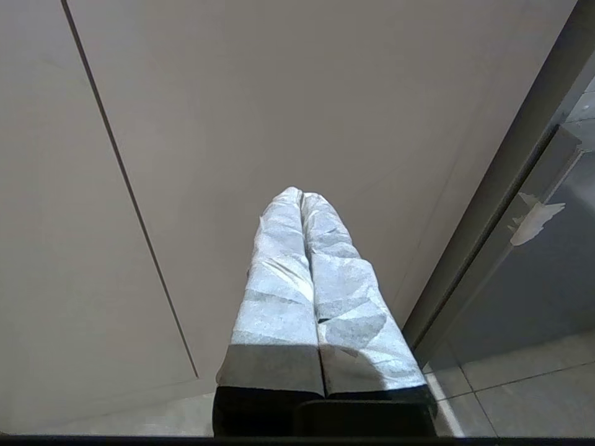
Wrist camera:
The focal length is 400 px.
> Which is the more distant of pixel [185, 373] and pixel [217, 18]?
pixel [185, 373]
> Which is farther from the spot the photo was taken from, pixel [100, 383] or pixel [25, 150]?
pixel [100, 383]
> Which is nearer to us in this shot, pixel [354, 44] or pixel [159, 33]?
pixel [159, 33]
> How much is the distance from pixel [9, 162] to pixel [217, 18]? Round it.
28 centimeters
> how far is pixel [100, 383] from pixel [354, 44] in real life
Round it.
84 centimeters
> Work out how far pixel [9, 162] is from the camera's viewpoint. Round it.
43 centimeters
